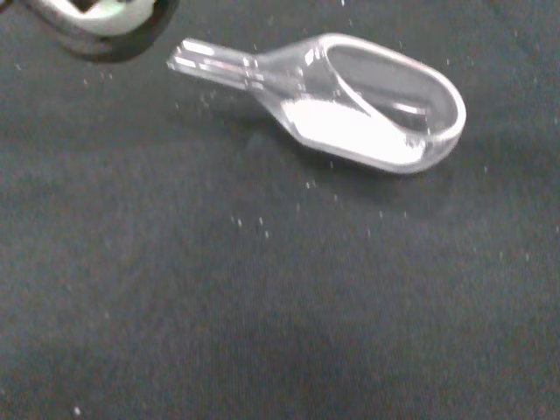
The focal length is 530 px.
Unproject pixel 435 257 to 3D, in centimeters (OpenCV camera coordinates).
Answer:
(4.0, 1.2, 14.2)

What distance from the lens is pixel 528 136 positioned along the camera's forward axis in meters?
0.174

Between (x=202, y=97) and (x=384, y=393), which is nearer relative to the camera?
(x=384, y=393)

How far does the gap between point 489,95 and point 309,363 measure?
122 mm

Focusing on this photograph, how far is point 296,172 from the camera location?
0.550 feet

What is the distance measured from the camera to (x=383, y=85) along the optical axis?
16.9 cm

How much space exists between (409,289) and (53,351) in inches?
3.44

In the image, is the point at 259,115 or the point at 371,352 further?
the point at 259,115

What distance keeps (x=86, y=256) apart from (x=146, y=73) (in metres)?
0.093

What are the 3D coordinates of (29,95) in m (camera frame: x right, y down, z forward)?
(-0.096, -0.044, 0.205)

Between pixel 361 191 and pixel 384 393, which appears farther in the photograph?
pixel 361 191

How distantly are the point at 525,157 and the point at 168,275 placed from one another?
0.114 meters

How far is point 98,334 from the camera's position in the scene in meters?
0.130

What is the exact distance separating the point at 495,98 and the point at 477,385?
11.1 centimetres

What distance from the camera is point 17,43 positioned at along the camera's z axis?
0.769 feet

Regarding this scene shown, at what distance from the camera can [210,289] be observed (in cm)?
13.8

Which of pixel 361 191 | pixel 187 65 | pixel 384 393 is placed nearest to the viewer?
pixel 384 393

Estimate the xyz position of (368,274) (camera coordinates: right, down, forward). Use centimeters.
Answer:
(2.2, 1.7, 13.9)

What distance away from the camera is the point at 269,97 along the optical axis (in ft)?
0.575

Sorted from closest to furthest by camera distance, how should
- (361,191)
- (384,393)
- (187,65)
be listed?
(384,393), (361,191), (187,65)

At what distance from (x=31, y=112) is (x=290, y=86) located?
0.322 feet

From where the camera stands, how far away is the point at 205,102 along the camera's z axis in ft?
0.646

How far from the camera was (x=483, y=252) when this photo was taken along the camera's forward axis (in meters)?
0.142
